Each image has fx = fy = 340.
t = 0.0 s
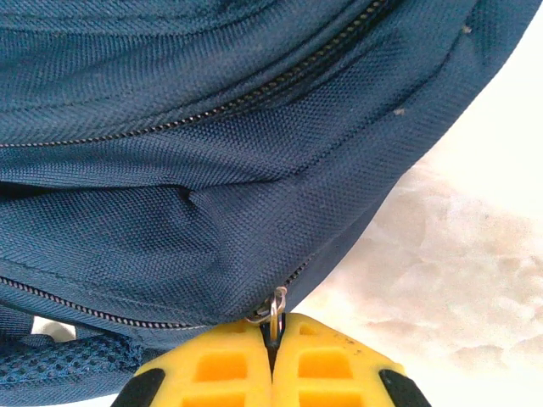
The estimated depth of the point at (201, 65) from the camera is 2.8 in.
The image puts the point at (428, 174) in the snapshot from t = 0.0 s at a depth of 6.5 in.
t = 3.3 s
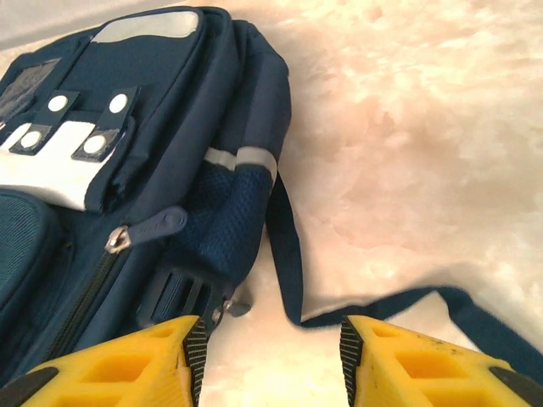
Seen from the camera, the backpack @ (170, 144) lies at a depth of 7.5 in.
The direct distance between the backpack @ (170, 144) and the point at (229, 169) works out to 1.5 in.
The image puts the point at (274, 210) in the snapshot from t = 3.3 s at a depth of 9.9 in.
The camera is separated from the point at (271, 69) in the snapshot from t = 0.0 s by 2.8 in.
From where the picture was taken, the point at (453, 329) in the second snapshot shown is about 7.7 in away.
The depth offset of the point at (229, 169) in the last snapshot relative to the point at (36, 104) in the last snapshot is -2.2 in.
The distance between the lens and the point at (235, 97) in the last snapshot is 8.9 in.
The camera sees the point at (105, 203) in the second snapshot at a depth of 7.2 in.
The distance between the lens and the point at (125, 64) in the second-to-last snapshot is 3.0 in.
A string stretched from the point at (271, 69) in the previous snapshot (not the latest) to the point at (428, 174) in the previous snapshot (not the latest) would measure 4.8 in.
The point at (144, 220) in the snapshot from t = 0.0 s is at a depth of 3.7 in.
